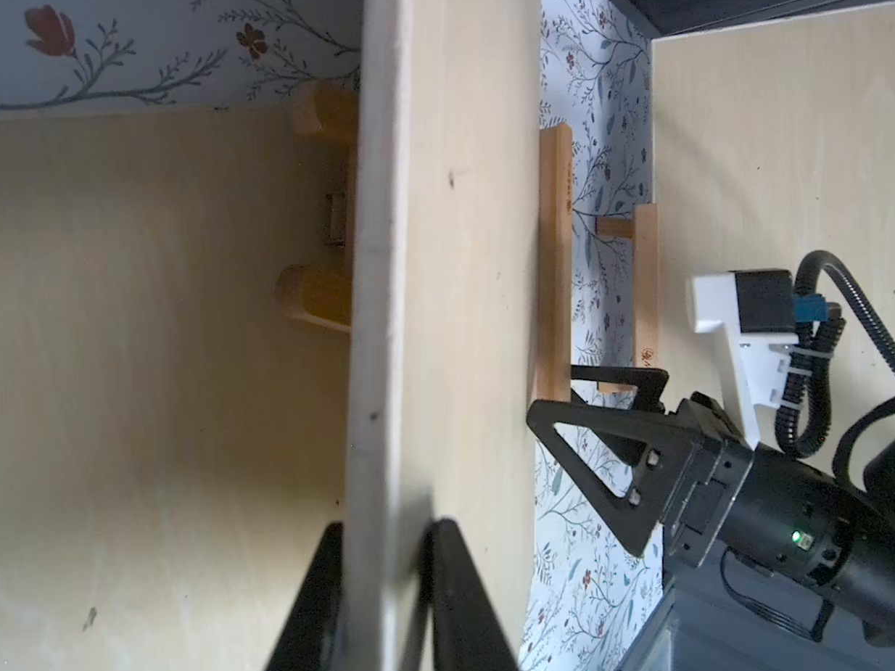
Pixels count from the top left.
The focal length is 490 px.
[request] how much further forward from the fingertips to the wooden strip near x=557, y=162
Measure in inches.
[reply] The wooden strip near x=557, y=162 is 10.3in ahead.
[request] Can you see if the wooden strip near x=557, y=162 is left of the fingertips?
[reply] no
